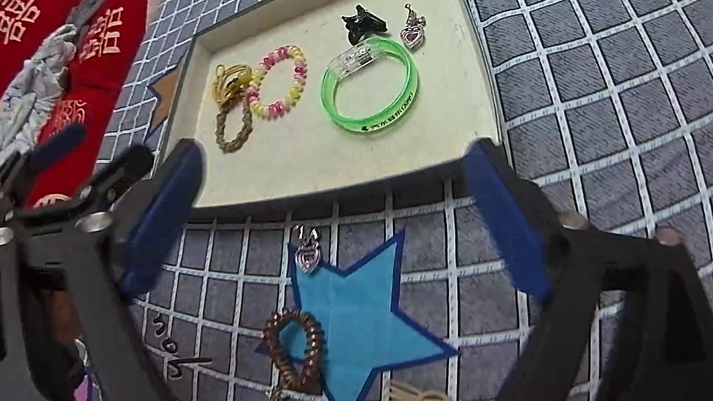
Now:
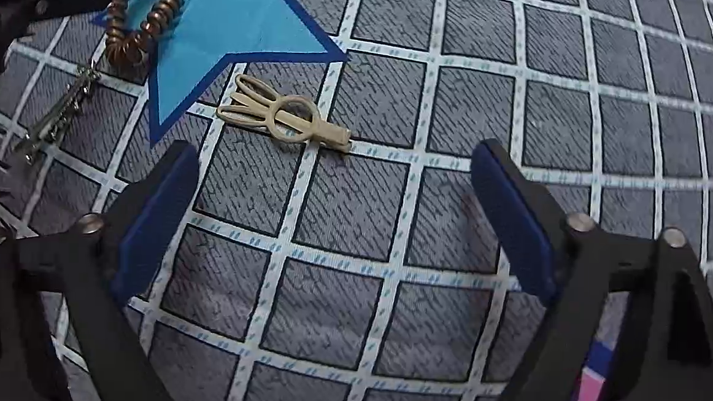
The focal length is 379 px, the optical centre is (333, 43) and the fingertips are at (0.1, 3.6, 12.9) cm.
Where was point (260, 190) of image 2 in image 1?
out of view
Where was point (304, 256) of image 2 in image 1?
out of view
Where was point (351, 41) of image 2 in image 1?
[459, 339]
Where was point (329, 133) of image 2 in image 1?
out of view
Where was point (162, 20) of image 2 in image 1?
[317, 356]
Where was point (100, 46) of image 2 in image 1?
[275, 370]
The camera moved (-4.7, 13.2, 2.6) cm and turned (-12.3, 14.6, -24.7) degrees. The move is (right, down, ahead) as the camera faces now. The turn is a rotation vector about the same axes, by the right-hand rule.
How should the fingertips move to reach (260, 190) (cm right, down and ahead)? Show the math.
Match in image 1: out of view, so can't triangulate
Depth by eye ≈ 12.9 cm
Right of the camera ≈ -2.6 cm
Down from the camera ≈ 5.4 cm
Offset = (right, down, depth) - fingertips = (-2.6, 5.4, 12.9) - (0.1, 3.6, 12.9) = (-2.7, 1.8, 0.0) cm
Would closing now pinch that exact spot? maybe
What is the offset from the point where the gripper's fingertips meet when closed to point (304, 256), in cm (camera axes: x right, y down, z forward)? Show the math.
Match in image 1: out of view, so can't triangulate
Depth by eye ≈ 11.5 cm
Right of the camera ≈ -1.0 cm
Down from the camera ≈ 7.3 cm
Offset = (right, down, depth) - fingertips = (-1.0, 7.3, 11.5) - (0.1, 3.6, 12.9) = (-1.1, 3.7, -1.4) cm
Would closing now pinch that exact spot? no
